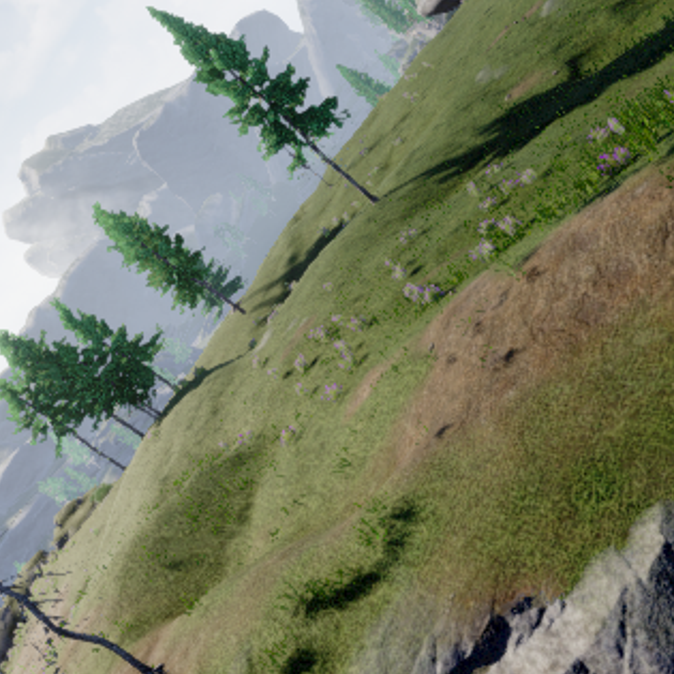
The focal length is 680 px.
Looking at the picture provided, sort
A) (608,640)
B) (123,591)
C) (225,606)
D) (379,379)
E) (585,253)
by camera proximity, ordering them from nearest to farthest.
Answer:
(608,640)
(585,253)
(225,606)
(379,379)
(123,591)

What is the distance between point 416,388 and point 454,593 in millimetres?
6023

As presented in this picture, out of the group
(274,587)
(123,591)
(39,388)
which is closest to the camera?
(274,587)

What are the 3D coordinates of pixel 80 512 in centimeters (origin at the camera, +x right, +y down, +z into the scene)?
(-1972, 1310, 5160)

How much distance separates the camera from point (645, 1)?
31.3m

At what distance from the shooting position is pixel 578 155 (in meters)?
22.2

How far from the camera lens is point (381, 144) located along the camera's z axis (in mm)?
47864

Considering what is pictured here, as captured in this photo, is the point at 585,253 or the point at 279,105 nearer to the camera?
the point at 585,253

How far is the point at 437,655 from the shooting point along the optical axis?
11.0 meters

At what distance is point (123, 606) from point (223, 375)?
641 inches

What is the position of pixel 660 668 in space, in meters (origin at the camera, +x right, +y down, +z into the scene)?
(3.54, 3.66, 9.06)

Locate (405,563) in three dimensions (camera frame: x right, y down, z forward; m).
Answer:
(1.03, 3.76, 12.65)

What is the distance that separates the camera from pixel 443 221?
27.2m

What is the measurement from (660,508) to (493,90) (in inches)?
1185

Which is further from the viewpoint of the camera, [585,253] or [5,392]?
[5,392]

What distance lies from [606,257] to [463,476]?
4739 mm

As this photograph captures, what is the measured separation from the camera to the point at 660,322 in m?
12.0

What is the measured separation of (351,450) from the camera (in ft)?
60.3

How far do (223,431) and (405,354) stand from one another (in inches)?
635

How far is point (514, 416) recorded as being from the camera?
43.0 ft

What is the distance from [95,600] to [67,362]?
962 inches

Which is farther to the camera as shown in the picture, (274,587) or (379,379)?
(379,379)

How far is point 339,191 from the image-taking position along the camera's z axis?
165ft
